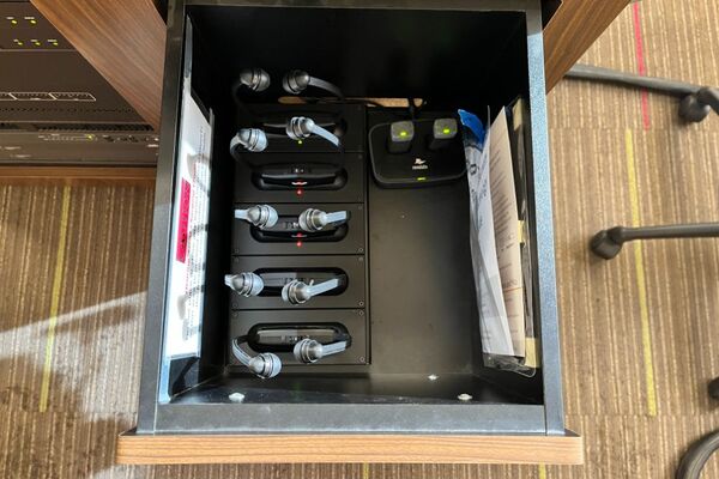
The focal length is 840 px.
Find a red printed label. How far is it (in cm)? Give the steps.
Position in the image: (183, 220)
Opposite edges: (180, 261), (185, 180)
Apparent size = √((185 − 180)² + (261 − 180)²) = 81 px
Actual size ≈ 7.7 cm
Depth = focal length × actual size / apparent size = 840 × 7.7 / 81 = 79.9 cm
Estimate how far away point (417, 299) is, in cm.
96.9
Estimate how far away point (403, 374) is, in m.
0.95
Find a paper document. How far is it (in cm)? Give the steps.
Position in the image: (188, 234)
Opposite edges: (181, 356), (186, 80)
Apparent size = √((186 − 181)² + (356 − 80)²) = 276 px
Actual size ≈ 26.7 cm
Depth = focal length × actual size / apparent size = 840 × 26.7 / 276 = 81.3 cm
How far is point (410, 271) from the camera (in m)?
0.98
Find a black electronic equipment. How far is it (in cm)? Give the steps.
Position in the image: (294, 335)
Opposite edges: (247, 339), (346, 331)
Apparent size = √((346 − 247)² + (339 − 331)²) = 99 px
Actual size ≈ 10.9 cm
Depth = focal length × actual size / apparent size = 840 × 10.9 / 99 = 92.5 cm
